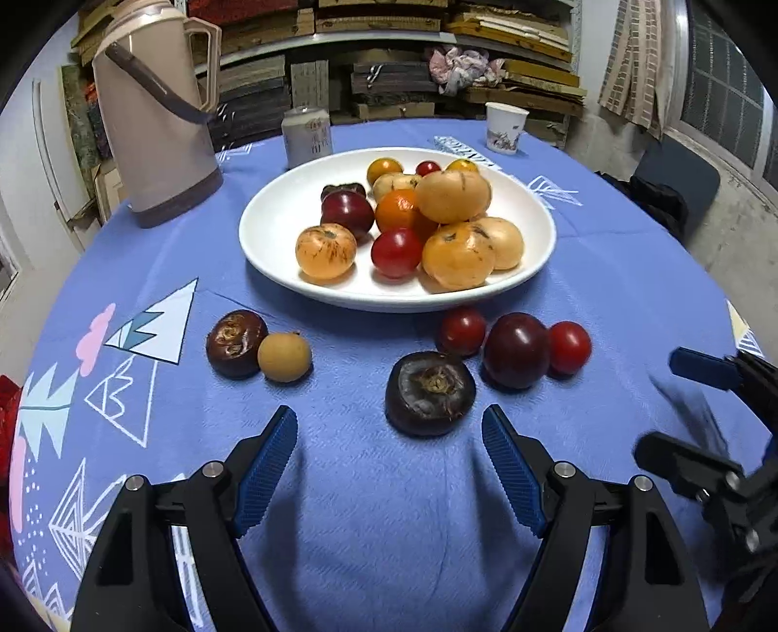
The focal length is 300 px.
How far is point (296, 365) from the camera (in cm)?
14.8
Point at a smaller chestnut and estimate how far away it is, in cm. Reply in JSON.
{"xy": [235, 342], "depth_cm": 15.2}
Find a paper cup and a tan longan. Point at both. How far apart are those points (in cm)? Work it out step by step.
Paper cup: pixel (505, 127), depth ~ 37.5 cm
Tan longan: pixel (285, 357), depth ~ 14.5 cm
Difference in the image plane ~ 41.9 cm
Depth difference = 37.5 - 14.5 = 23.0 cm
Total distance = sqrt(difference in the image plane**2 + depth difference**2) = sqrt(41.9**2 + 23.0**2) = 47.8 cm
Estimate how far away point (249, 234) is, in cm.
19.7
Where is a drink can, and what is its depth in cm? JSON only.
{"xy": [307, 136], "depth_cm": 31.0}
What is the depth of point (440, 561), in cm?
10.0
